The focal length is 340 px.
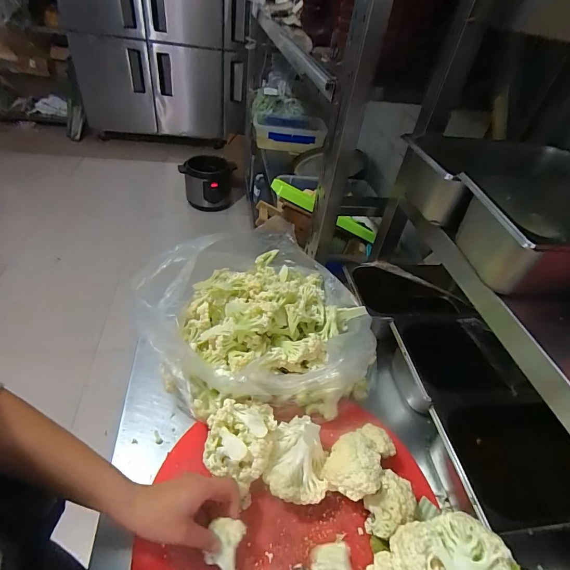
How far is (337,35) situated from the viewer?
0.66 metres

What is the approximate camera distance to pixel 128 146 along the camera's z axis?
2.48 metres

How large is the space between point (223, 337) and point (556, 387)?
571 mm

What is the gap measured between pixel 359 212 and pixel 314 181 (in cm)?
53.5

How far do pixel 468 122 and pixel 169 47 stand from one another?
6.854 ft

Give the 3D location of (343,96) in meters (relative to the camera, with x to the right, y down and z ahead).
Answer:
(0.103, -0.333, 0.597)

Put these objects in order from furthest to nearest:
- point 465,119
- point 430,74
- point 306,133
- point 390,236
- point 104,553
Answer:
1. point 306,133
2. point 390,236
3. point 465,119
4. point 430,74
5. point 104,553

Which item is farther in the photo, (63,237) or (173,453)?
(63,237)

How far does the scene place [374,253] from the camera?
851 mm

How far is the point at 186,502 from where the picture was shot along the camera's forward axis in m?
0.38

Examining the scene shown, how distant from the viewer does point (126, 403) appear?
566 millimetres

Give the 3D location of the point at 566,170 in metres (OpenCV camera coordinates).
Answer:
(0.433, -0.176, 0.519)

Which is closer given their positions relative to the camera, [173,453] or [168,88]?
[173,453]

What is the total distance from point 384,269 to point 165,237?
6.787 feet

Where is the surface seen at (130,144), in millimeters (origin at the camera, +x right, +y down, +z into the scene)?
(-1144, -1040, 2496)

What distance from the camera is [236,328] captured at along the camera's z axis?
0.53 m

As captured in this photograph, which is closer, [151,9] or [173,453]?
[173,453]

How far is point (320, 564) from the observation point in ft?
1.34

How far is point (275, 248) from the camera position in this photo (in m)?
0.70

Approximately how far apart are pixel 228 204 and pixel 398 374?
184.6 cm

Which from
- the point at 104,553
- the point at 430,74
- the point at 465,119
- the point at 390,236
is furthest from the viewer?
the point at 390,236

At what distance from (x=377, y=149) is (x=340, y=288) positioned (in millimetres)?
885

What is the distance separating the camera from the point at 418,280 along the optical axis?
744 mm
